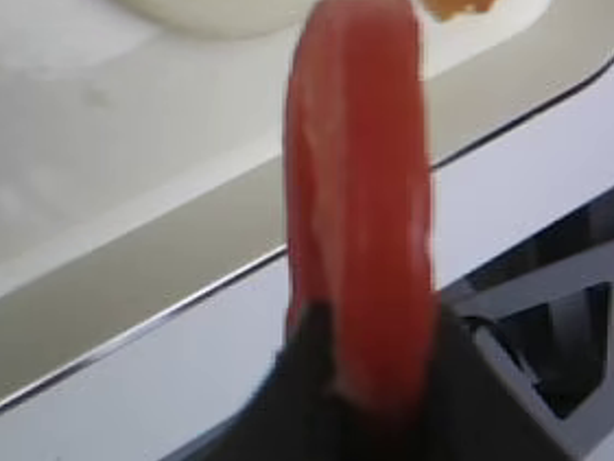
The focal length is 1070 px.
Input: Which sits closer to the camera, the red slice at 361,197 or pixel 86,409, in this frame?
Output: the red slice at 361,197
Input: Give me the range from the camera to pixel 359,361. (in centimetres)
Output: 9.8 centimetres
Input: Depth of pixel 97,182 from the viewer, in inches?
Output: 9.7 inches
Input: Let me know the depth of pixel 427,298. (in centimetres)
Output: 9.8 centimetres
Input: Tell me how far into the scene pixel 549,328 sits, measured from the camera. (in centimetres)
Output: 56.8 centimetres
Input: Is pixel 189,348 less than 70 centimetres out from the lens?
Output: yes
